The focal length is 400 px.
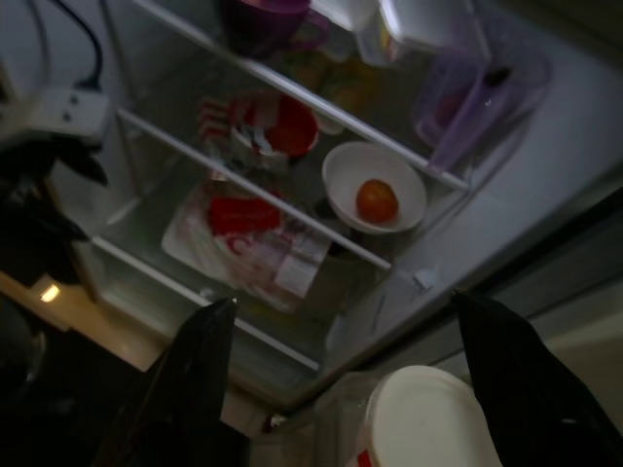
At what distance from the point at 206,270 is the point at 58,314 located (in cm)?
47.0

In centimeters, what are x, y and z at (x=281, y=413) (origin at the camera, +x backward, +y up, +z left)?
(-83.6, -39.4, 6.5)

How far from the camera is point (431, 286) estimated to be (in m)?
0.436

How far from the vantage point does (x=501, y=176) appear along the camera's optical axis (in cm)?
38.8

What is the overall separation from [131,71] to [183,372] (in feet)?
1.894

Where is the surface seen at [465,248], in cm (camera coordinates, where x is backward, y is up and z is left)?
(-40.2, -2.1, -15.7)

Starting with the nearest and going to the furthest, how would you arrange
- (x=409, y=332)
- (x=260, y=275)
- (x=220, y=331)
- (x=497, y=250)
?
1. (x=220, y=331)
2. (x=497, y=250)
3. (x=409, y=332)
4. (x=260, y=275)

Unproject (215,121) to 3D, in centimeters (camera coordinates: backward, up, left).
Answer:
(-64.1, 17.5, 15.8)

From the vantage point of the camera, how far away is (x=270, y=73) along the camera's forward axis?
1.587 feet

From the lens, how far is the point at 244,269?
672 mm

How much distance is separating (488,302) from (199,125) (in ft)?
2.094

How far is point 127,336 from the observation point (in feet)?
2.914

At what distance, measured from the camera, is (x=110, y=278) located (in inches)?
31.64

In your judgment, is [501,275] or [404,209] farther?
[404,209]

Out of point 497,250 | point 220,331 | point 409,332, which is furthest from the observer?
point 409,332

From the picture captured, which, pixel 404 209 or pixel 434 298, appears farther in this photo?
pixel 404 209

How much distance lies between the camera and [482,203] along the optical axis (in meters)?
0.408

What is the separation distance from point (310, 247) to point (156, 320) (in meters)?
0.351

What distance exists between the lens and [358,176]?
0.620 metres

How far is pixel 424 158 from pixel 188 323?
16.76 inches

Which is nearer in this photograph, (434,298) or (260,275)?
(434,298)

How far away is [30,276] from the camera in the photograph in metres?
0.839

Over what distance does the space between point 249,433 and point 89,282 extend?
18.55 inches
